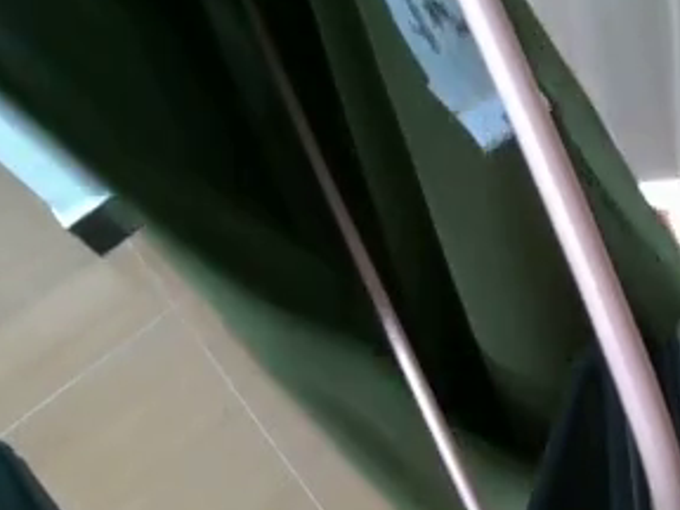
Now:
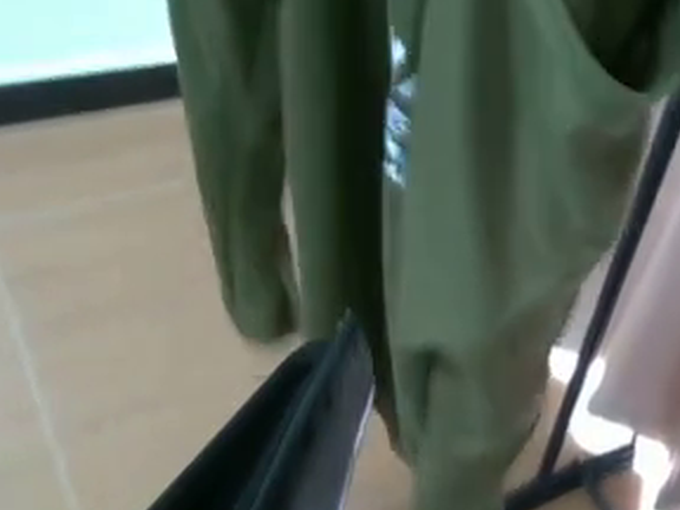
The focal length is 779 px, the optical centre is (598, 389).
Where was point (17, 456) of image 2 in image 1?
[274, 494]
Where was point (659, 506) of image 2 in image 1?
out of view
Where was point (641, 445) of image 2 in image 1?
out of view
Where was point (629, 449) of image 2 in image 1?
out of view
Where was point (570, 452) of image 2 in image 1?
out of view
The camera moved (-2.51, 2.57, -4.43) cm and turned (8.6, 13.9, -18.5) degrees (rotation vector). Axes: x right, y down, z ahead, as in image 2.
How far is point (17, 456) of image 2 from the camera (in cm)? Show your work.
Match in image 1: (274, 494)
Lens distortion: too large to triangulate
Estimated depth ≈ 115.2 cm
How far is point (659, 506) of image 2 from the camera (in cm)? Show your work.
Match in image 1: out of view, so can't triangulate
Estimated depth ≈ 130.5 cm
